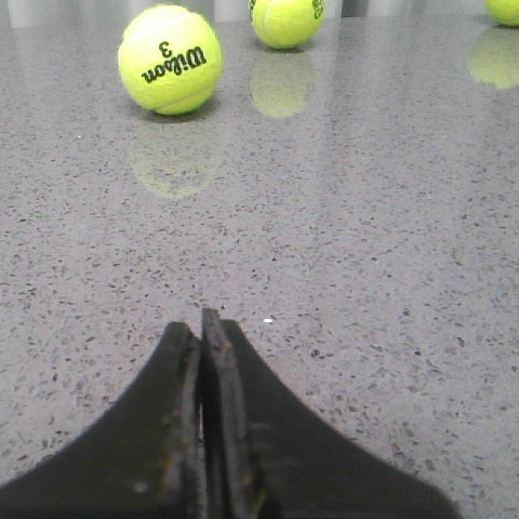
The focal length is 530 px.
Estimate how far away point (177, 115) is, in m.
0.367
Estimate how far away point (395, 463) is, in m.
0.145
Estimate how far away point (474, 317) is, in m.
0.192
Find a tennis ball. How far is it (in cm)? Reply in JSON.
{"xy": [170, 51], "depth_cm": 32.7}
